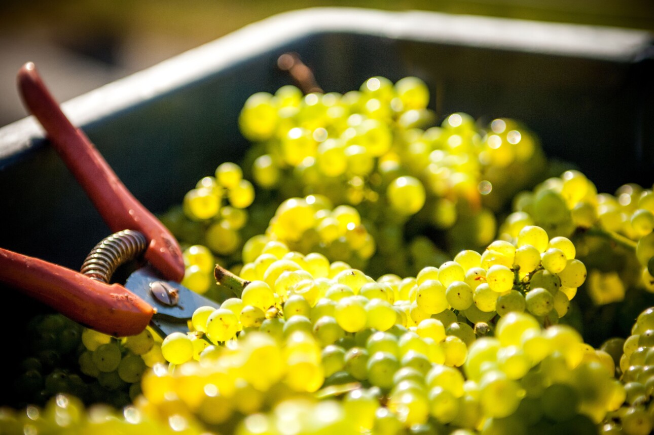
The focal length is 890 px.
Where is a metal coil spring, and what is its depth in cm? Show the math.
Location: (113, 254)
Edges: (83, 274), (142, 234)
Apparent size = sqrt((142 - 83)^2 + (274 - 234)^2) = 71 px
Real size: about 2.7 cm
Depth = focal length * real size / apparent size = 890 * 2.7 / 71 = 33.8 cm
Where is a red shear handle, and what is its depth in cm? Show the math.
Location: (99, 178)
Edges: (18, 72), (181, 278)
Apparent size = sqrt((181 - 18)^2 + (278 - 72)^2) = 263 px
Real size: about 11.1 cm
Depth = focal length * real size / apparent size = 890 * 11.1 / 263 = 37.6 cm
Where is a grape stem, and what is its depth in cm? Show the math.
Location: (612, 237)
Edges: (588, 229), (635, 245)
Apparent size = sqrt((635 - 588)^2 + (245 - 229)^2) = 50 px
Real size: about 2.1 cm
Depth = focal length * real size / apparent size = 890 * 2.1 / 50 = 37.4 cm
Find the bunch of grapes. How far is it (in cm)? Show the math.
Location: (391, 163)
Edges: (242, 126), (532, 181)
Apparent size = sqrt((532 - 242)^2 + (181 - 126)^2) = 295 px
Real size: about 14.9 cm
Depth = focal length * real size / apparent size = 890 * 14.9 / 295 = 45.0 cm
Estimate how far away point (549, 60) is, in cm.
47.1
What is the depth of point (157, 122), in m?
0.44
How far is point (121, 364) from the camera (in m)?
0.34
